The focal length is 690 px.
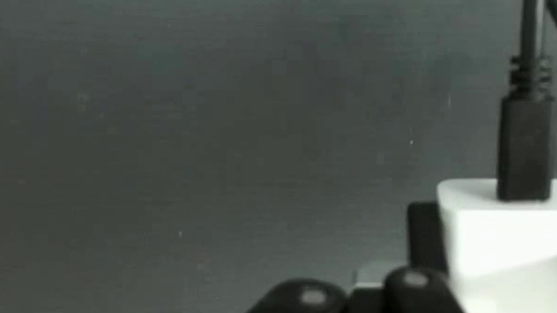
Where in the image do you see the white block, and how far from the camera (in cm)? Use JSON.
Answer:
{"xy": [525, 285], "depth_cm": 14.5}

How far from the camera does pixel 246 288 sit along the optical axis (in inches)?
16.24

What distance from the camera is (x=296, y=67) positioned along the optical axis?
1.119 ft

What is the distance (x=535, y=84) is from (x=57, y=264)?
32.9cm

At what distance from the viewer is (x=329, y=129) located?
0.356 m

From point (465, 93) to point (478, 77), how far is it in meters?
0.011

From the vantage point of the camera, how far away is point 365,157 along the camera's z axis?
1.189 ft

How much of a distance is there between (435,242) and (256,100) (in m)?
0.221

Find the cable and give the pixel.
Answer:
(534,4)

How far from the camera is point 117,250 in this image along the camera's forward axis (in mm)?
406

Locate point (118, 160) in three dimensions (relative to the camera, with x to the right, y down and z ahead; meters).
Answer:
(-0.082, 0.002, 0.377)

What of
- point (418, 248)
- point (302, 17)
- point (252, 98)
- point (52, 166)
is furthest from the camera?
point (52, 166)

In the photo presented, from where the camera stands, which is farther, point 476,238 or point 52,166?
point 52,166

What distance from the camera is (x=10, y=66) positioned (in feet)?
1.172

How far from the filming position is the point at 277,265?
40.3cm

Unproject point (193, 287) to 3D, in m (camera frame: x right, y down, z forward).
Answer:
(-0.048, 0.077, 0.415)

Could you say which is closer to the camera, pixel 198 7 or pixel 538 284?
pixel 538 284

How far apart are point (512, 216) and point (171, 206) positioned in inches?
10.49

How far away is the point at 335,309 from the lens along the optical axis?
115 mm
